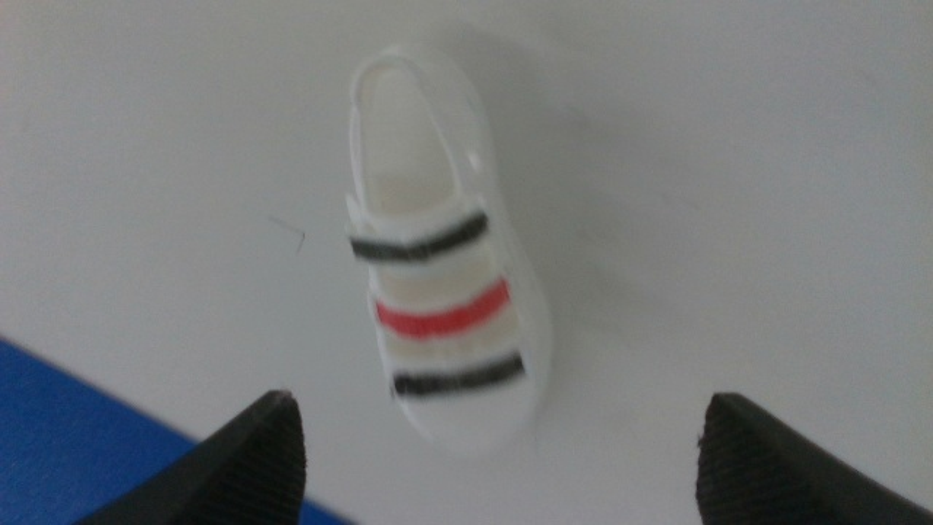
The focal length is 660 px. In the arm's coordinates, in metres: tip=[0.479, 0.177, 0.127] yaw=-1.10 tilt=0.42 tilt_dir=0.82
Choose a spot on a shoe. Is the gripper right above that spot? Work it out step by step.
Shoe: at (461, 318)
Spot straight below the gripper: (533, 367)
Gap right in the image ≈ -0.021 m
Gap up in the image ≈ 0.018 m
Image right, in the arm's axes = (cos(yaw), sin(yaw)) = (cos(-1.10), sin(-1.10)) = (0.454, -0.891)
Image up, in the arm's axes = (-sin(yaw), cos(yaw)) = (0.891, 0.454)
Move = gap right × image right + gap up × image up = -0.021 × (0.454, -0.891) + 0.018 × (0.891, 0.454) = (0.007, 0.027) m
Goal = tip + move = (0.479, 0.177) + (0.007, 0.027) = (0.486, 0.204) m
Length of the move = √(0.007² + 0.027²) = 0.028 m
Lined up (within 0.02 m)? 0.028 ≥ 0.02, so no
